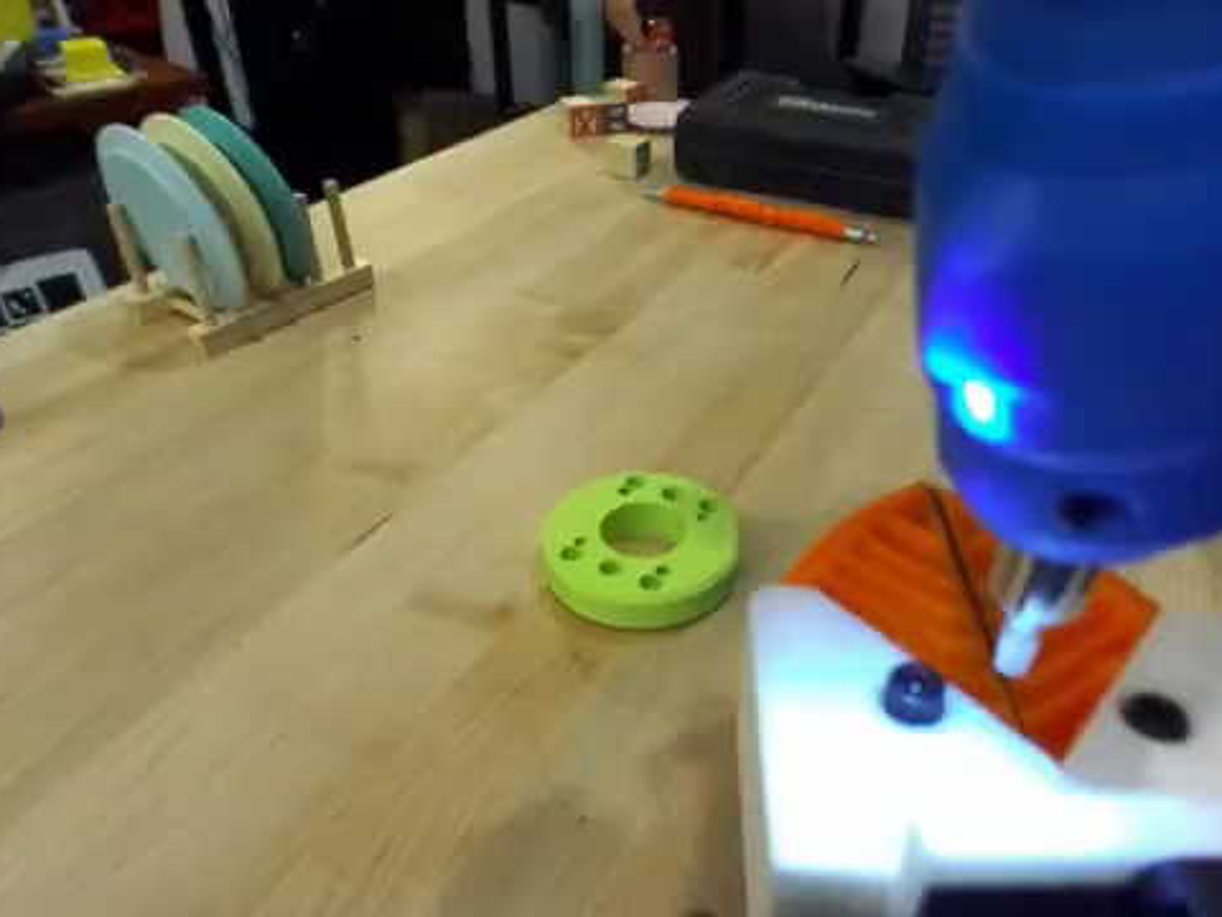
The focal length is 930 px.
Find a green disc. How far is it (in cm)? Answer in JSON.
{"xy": [642, 533], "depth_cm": 42.5}
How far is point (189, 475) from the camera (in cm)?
46.2
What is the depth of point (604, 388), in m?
0.545
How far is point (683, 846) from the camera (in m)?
0.312
